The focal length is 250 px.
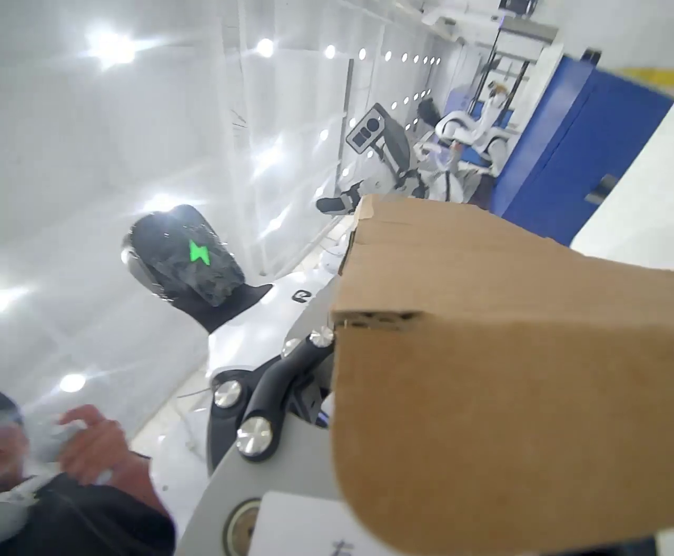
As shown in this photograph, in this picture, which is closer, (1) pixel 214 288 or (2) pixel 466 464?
(2) pixel 466 464

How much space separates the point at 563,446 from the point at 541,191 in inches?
45.47

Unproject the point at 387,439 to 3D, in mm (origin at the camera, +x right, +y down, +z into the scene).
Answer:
(9, 35, 49)

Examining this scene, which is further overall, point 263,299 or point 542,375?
point 263,299

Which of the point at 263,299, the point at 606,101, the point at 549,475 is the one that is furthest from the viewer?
the point at 606,101

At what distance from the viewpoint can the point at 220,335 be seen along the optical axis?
0.47 m

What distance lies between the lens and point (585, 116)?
735 millimetres

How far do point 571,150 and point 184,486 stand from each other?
126.8cm

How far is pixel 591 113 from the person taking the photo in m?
0.72

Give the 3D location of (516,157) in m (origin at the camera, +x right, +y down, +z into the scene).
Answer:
(0.805, -0.500, 1.161)

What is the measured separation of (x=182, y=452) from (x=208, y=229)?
39.8 cm

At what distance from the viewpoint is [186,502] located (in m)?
0.27

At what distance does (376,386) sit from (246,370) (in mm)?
400

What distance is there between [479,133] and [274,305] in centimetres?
227.6

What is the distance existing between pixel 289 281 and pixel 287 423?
1.489 ft

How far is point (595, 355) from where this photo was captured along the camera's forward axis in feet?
0.16

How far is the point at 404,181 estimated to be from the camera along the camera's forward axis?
1.137 feet

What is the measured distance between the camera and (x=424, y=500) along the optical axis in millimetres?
46

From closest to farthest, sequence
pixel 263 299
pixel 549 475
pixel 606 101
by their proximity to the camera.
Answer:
pixel 549 475 < pixel 263 299 < pixel 606 101

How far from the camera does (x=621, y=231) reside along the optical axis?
51.4 cm

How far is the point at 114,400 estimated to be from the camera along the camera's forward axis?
11.723 ft

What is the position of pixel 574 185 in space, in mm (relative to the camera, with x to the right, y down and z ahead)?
(807, -278, 855)
